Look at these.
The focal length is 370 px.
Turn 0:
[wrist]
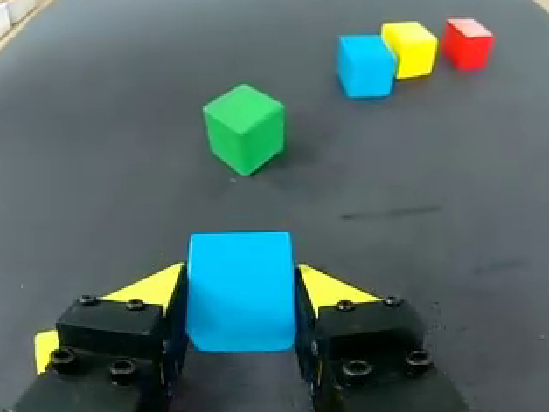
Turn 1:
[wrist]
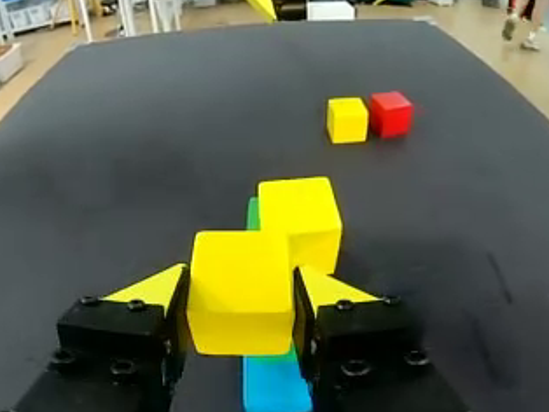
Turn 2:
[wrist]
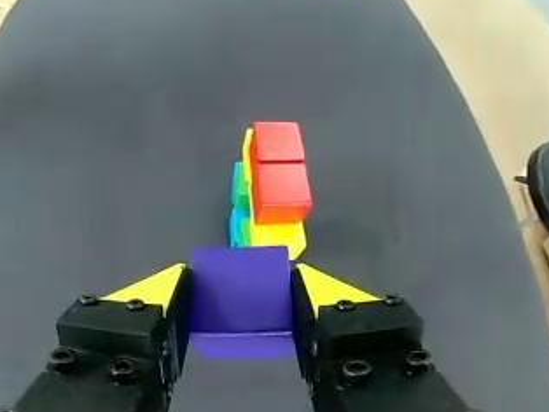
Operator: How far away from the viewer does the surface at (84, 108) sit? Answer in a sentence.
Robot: From the look of it, the surface at (84, 108) is 35.2 cm from the camera.
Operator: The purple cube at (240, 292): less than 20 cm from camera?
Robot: yes
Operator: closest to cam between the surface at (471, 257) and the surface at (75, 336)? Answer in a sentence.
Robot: Of the surface at (75, 336) and the surface at (471, 257), the one nearer the lens is the surface at (75, 336).
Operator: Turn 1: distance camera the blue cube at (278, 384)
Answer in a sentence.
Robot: The blue cube at (278, 384) sits 14.9 cm from the camera.
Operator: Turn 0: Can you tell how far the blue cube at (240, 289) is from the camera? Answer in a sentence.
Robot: The depth of the blue cube at (240, 289) is 9.6 cm.
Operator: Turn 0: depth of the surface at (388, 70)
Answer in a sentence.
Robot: The range from the camera to the surface at (388, 70) is 21.3 cm.
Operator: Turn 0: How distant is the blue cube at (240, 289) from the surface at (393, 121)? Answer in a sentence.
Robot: In the real scene, the surface at (393, 121) and the blue cube at (240, 289) are separated by 16.0 cm, point to point.
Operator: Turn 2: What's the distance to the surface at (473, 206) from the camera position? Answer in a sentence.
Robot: The camera's distance to the surface at (473, 206) comes out to 38.6 cm.
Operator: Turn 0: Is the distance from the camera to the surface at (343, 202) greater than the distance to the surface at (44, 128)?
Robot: no
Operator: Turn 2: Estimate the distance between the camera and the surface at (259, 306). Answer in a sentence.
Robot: The camera's distance to the surface at (259, 306) comes out to 9.9 cm.
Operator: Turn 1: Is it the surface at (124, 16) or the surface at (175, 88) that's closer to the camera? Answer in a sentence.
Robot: Of the surface at (124, 16) and the surface at (175, 88), the lower depth value goes to the surface at (175, 88).
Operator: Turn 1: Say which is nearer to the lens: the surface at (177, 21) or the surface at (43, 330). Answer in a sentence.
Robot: Of the surface at (43, 330) and the surface at (177, 21), the one nearer the lens is the surface at (43, 330).
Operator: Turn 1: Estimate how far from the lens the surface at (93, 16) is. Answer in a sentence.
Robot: The surface at (93, 16) is at a depth of 338.7 cm.
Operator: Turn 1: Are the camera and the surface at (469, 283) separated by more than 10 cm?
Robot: yes
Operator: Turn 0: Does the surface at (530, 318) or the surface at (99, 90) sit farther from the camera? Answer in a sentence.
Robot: Checking the surface at (530, 318) against the surface at (99, 90), the farther from the camera turns out to be the surface at (99, 90).
